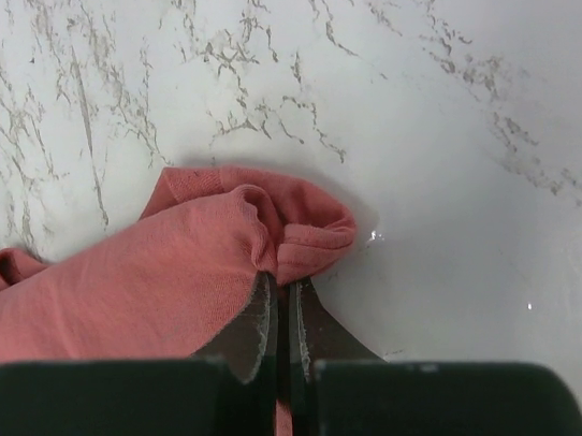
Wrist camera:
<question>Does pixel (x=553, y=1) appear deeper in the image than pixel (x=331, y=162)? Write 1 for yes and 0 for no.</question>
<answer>0</answer>
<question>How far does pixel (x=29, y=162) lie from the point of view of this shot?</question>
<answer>231 mm.</answer>
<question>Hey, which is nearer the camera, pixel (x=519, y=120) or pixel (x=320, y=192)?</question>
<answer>Pixel (x=519, y=120).</answer>
